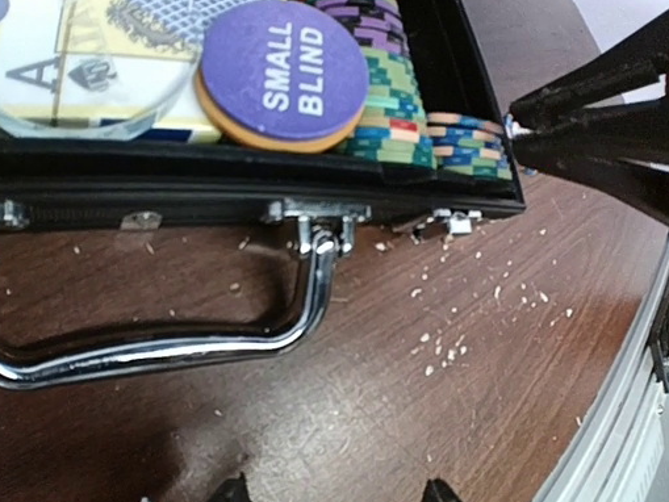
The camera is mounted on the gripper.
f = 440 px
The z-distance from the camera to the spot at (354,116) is 0.115 m.
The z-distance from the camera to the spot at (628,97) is 0.480 m.
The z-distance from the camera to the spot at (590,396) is 0.246 m.
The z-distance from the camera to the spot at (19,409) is 0.089 m.
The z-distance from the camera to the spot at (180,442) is 0.111 m.
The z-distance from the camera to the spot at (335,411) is 0.141 m.
